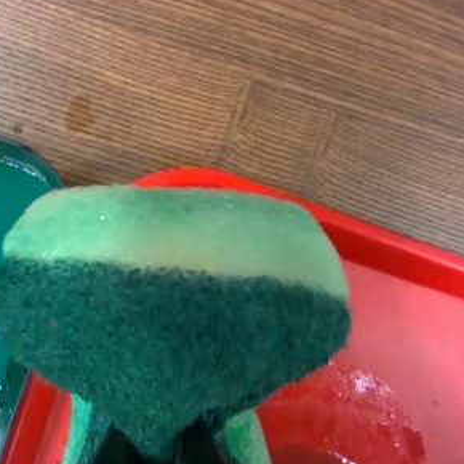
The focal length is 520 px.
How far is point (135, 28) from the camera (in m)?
0.19
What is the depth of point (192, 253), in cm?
7.6
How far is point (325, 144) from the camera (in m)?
0.20
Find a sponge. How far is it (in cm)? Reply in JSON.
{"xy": [168, 290], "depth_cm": 7.3}
